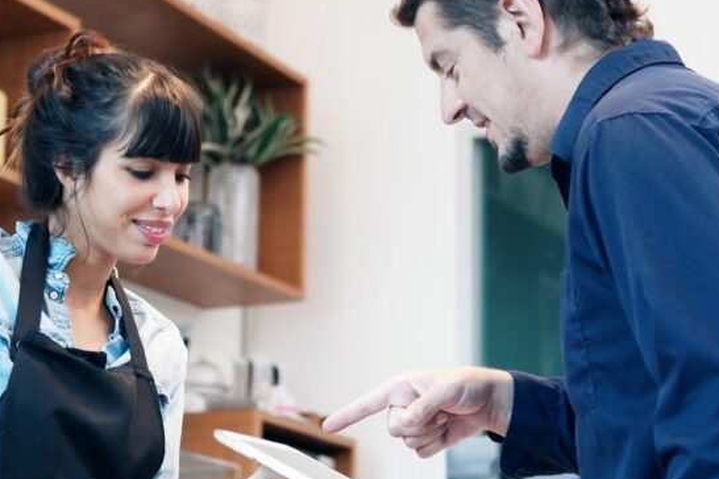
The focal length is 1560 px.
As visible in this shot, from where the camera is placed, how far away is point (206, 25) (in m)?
4.38

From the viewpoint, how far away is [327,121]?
4.95 meters

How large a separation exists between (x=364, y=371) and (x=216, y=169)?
0.76m

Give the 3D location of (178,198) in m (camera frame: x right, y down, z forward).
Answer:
(-0.25, -0.06, 2.18)

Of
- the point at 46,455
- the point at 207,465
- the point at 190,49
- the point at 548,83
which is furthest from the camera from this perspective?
the point at 190,49

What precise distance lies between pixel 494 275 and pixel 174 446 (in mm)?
2610

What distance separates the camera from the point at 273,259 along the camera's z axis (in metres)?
4.72

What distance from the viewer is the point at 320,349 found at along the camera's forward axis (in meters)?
4.80

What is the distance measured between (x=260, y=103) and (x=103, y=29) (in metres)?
0.60

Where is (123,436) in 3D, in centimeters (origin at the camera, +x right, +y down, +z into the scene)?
(-31, 26, 202)

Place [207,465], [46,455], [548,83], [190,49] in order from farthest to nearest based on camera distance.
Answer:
[190,49] > [207,465] > [46,455] > [548,83]

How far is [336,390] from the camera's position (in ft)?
15.6

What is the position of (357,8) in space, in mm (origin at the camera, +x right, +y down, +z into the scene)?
(-7, -736, 4976)

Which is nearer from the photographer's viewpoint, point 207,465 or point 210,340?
point 207,465

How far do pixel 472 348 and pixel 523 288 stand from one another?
0.81 feet

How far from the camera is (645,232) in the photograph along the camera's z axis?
50.2 inches

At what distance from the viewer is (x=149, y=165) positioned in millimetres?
2167

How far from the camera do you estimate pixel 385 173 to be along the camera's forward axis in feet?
15.9

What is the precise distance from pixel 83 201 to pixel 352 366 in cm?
266

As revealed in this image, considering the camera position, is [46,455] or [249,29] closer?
[46,455]

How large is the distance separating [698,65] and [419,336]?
1.12m

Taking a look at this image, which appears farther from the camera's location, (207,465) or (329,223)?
(329,223)

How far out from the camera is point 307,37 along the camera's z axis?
16.6 feet
